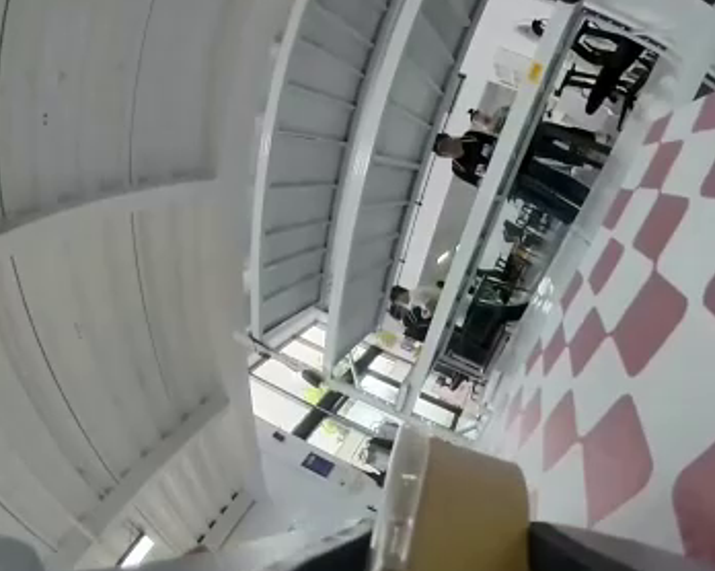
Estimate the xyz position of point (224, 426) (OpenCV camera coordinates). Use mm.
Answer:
(-1550, 1464, 3273)

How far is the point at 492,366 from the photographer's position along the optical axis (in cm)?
185.5

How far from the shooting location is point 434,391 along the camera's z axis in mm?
6877

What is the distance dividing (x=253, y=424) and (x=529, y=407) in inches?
142.18

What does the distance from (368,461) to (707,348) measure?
18.049 feet

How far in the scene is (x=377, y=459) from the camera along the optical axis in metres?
4.706

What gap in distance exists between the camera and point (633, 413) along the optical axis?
0.139 meters

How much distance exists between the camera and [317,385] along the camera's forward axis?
1.539m

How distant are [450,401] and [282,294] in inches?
235.09

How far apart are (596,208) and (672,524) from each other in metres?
1.232

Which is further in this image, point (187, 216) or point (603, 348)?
point (187, 216)

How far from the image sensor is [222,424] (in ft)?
10.676

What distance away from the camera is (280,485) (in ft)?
13.667

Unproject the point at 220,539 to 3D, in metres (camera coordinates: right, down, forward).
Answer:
(-2.054, 3.109, 3.269)

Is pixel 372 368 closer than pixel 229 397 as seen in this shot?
No

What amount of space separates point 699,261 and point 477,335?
7.573 ft

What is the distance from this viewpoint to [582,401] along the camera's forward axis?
221mm

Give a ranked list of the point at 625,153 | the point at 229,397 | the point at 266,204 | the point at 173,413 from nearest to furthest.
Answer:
the point at 625,153, the point at 266,204, the point at 173,413, the point at 229,397

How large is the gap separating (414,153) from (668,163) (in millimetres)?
1366

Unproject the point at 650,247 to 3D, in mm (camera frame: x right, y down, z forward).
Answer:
(269, -56, 218)

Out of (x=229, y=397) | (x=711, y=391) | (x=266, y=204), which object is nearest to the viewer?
(x=711, y=391)

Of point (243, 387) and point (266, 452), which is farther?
point (266, 452)

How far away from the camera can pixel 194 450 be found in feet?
9.815
